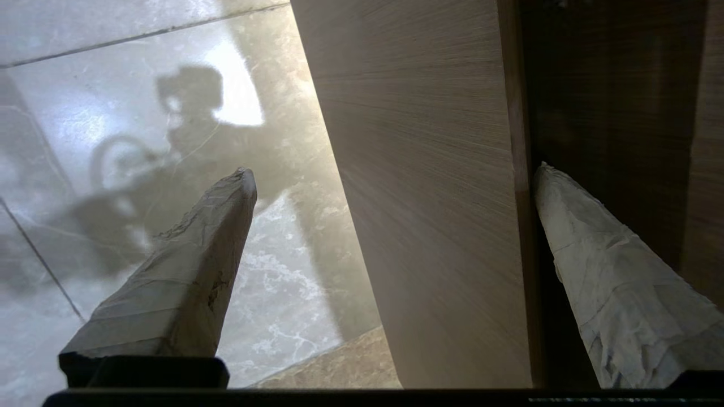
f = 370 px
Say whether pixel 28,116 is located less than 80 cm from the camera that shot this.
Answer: Yes
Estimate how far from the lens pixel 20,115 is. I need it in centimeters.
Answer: 44.0
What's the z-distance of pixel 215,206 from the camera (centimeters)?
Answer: 10.1
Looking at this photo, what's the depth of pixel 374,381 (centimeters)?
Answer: 64.2
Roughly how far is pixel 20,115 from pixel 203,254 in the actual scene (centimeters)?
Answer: 53.5
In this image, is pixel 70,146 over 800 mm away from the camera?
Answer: No
